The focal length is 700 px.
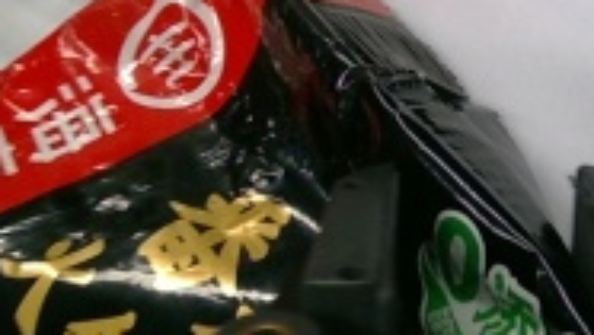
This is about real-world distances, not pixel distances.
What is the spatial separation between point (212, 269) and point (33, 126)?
4.6cm

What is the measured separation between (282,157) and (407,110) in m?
0.021

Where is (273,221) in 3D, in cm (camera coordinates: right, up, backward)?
(-0.3, -0.8, -9.8)

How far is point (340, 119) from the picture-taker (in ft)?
0.313

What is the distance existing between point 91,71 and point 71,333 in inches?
1.98

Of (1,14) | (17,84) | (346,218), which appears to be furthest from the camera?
(1,14)

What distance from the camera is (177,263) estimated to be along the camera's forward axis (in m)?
0.100

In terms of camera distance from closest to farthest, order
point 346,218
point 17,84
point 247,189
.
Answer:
point 346,218 < point 247,189 < point 17,84

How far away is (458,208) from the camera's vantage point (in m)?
0.082

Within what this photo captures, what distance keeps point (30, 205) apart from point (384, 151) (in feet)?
0.180

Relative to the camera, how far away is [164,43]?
127mm

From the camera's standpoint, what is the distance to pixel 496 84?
13.7 centimetres

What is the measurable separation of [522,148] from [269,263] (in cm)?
5.8

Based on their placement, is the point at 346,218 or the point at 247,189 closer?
the point at 346,218

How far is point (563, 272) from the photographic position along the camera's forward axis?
0.076 meters

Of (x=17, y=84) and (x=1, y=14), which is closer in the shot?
(x=17, y=84)

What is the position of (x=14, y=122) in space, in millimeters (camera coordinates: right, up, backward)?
(-46, 7, -126)

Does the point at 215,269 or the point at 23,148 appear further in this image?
the point at 23,148

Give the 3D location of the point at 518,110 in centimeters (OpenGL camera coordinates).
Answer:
(4.4, 1.1, -13.1)

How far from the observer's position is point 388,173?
0.089m

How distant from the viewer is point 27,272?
105 millimetres

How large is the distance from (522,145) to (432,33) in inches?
1.49

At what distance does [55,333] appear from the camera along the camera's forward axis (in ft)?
0.327
